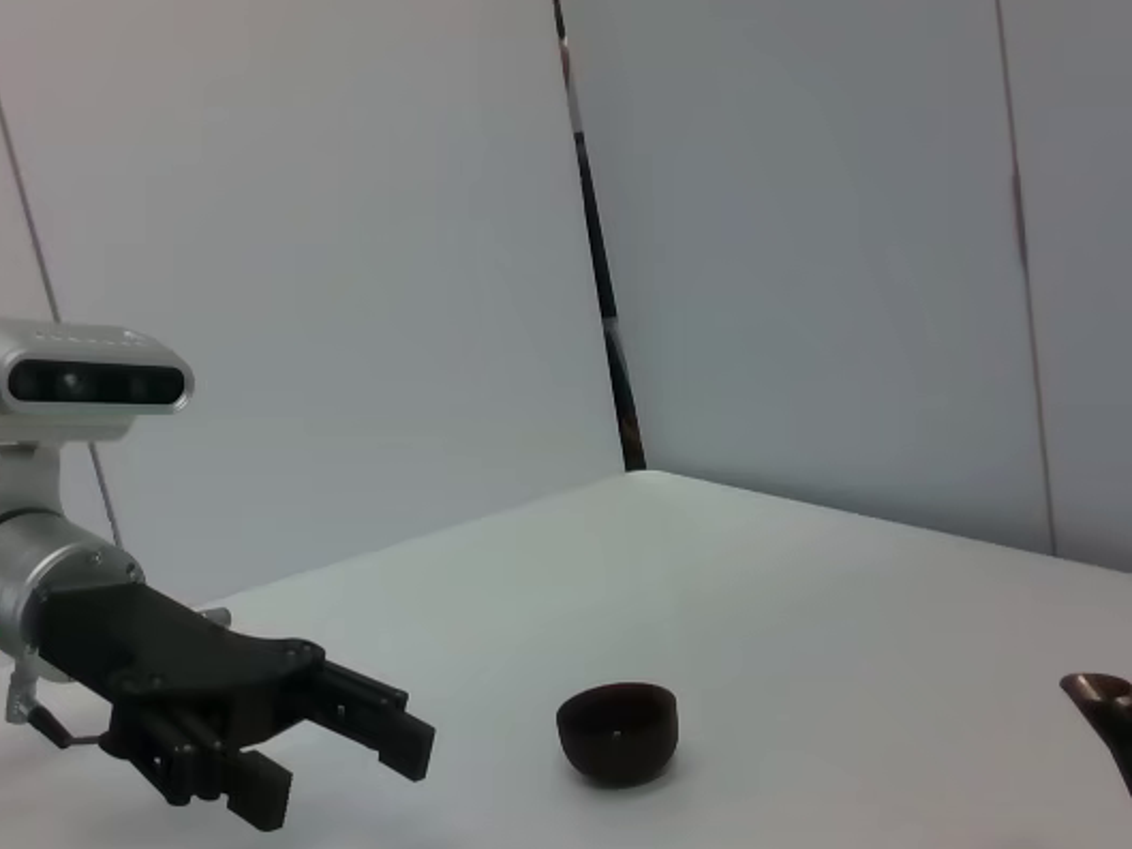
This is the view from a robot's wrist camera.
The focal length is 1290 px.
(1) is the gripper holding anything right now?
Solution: no, its fingers are open and empty.
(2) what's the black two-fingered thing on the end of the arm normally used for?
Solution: gripping and picking things up
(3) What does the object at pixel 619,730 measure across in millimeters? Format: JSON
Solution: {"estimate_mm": 48}
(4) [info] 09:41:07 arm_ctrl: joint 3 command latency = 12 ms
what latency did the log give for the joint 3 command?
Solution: the log gave a latency of 12 ms.
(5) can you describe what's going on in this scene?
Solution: a robot arm with a black two-finger gripper and a camera mounted on it reaches in from the left over a white surface. a small dark bowl-shaped cup sits in front of it, and part of a dark object with a flared, shiny opening shows at the right edge. pale grey panels stand behind, with a dark gap where they meet.
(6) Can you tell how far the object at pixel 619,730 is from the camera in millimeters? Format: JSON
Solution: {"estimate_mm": 564}
